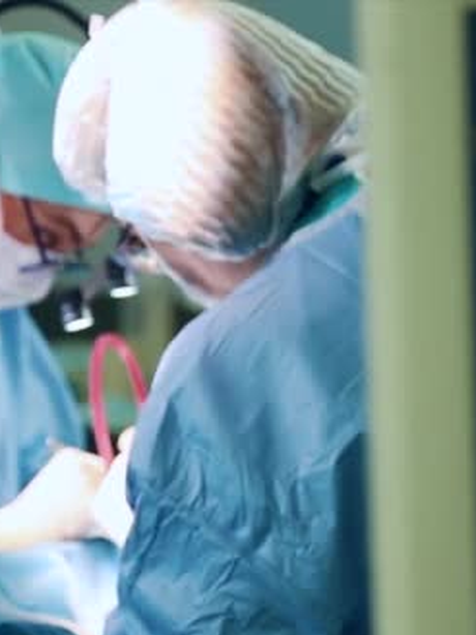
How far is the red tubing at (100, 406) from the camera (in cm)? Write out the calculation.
Endpoints: (104, 332), (111, 460)
True size ≈ 12.8 cm
Size in pixels = √((111 - 104)² + (460 - 332)²) = 128 px
Focal length ≈ 3380 px
Depth = focal length × true size / size in pixels = 3380 × 12.8 / 128 = 338.0 cm
